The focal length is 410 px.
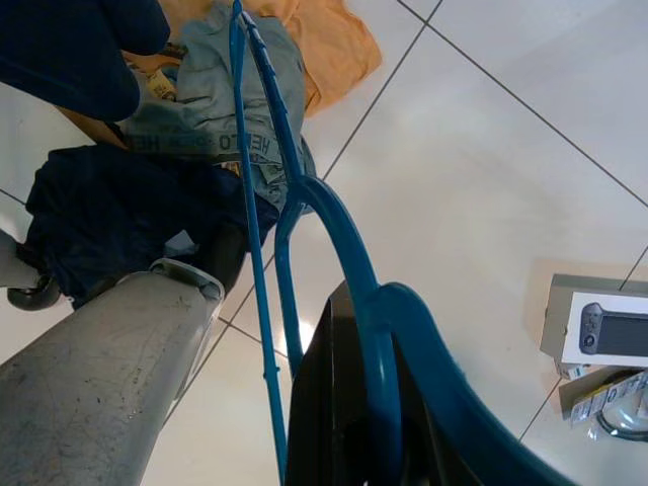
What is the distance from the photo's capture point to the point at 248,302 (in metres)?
0.663

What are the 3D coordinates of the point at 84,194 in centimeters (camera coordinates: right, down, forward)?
(-30.5, -5.2, 52.7)

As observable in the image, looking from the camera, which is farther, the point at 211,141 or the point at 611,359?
the point at 611,359

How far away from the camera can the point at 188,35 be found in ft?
1.768

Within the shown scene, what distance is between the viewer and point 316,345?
0.252 ft

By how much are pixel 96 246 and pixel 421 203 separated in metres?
0.489

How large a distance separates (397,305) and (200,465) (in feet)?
2.476

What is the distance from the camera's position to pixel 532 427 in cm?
77.1

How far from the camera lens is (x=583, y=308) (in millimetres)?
696

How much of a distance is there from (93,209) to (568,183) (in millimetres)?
760

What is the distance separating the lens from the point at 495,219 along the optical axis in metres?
0.708

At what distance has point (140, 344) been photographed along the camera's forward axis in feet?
0.640

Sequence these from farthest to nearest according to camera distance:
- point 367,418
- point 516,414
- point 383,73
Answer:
point 516,414 > point 383,73 > point 367,418

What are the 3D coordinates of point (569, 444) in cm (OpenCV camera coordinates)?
(48.3, 40.8, 78.9)

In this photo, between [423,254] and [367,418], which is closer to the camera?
[367,418]

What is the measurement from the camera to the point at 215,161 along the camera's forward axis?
0.598m

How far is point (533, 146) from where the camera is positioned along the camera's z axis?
2.304 ft

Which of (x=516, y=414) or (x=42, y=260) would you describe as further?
(x=516, y=414)

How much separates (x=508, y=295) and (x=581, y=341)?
0.141m

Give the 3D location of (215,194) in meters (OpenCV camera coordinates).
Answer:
(-0.148, -0.056, 0.569)

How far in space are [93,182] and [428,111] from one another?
1.663ft

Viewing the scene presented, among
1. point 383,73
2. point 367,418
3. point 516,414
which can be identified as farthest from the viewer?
point 516,414

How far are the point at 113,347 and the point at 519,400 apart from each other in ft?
2.574
